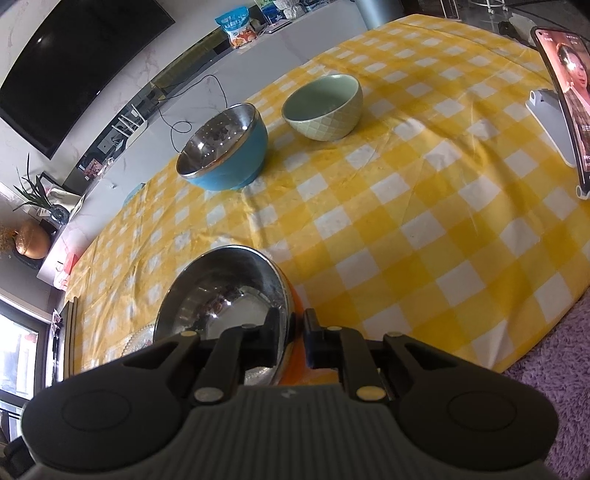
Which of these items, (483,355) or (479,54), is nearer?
(483,355)

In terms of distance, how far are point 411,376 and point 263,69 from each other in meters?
1.531

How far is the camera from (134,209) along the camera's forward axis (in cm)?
50.9

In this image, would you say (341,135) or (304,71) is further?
(304,71)

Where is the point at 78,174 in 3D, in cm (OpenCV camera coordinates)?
(-150.9, -53.4, 148.7)

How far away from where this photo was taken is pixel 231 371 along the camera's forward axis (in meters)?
0.066

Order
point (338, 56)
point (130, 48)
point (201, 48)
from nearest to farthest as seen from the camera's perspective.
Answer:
point (338, 56) < point (130, 48) < point (201, 48)

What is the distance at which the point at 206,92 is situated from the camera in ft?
4.032

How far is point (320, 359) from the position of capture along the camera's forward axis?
91mm

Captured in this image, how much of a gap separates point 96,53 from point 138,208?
1297 millimetres

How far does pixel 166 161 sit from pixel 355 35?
51.33 inches

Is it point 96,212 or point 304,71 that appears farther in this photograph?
point 96,212

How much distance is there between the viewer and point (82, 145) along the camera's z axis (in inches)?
53.03

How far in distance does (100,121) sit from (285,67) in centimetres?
117.8

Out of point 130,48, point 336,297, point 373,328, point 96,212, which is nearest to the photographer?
point 373,328

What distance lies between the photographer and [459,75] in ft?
0.830

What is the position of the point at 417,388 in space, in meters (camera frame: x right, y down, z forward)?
(0.031, 0.033, 0.056)

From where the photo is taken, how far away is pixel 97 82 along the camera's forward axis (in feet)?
3.444

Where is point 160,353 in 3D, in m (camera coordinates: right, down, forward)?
(-0.040, 0.032, 0.074)

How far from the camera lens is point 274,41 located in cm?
112.9

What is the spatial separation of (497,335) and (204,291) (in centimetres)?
20.5

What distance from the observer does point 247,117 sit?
31.6cm

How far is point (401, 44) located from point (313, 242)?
392 mm
